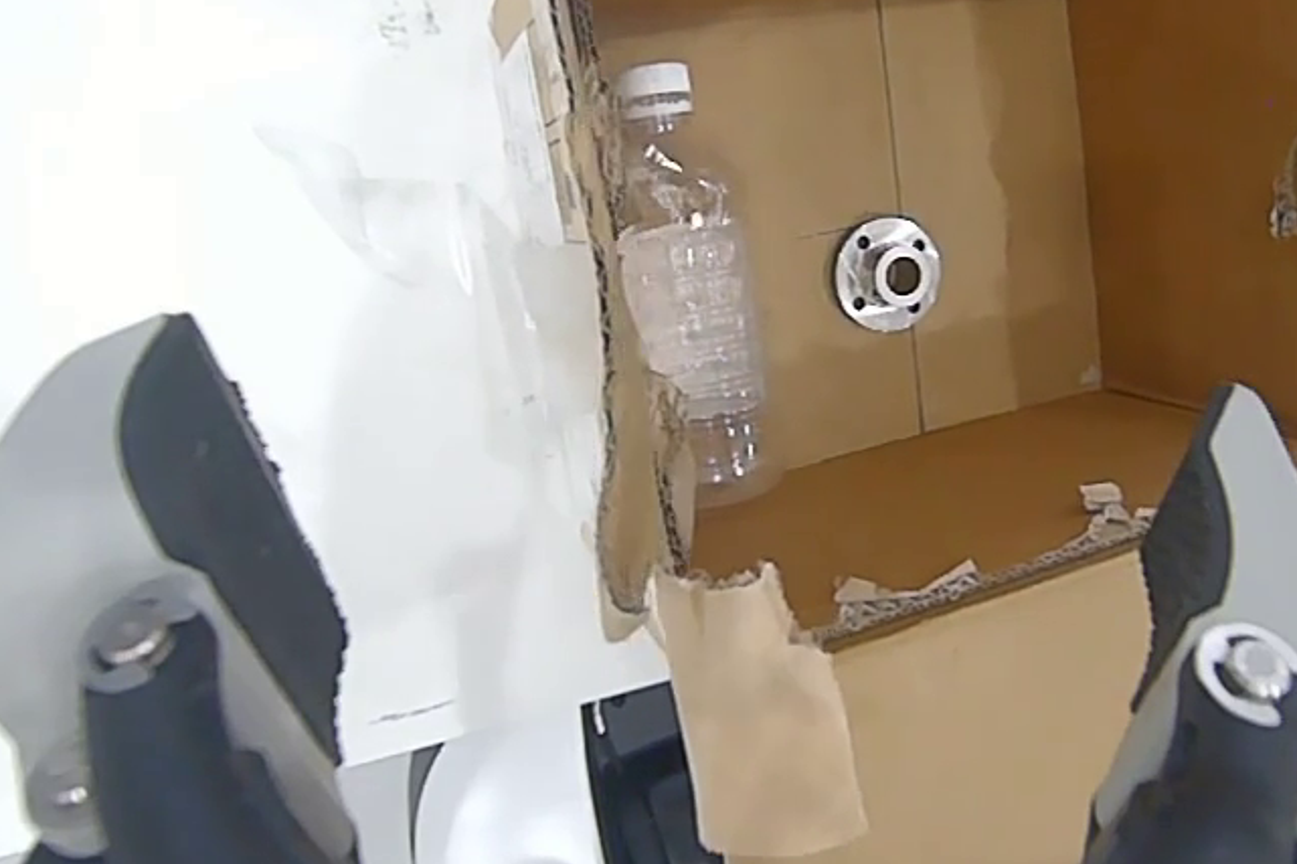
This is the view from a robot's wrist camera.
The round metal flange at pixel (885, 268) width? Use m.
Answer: 0.053m.
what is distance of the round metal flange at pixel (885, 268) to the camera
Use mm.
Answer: 467mm.
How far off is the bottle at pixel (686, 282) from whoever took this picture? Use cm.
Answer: 39.8cm.
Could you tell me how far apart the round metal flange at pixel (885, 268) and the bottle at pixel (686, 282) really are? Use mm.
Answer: 117mm.
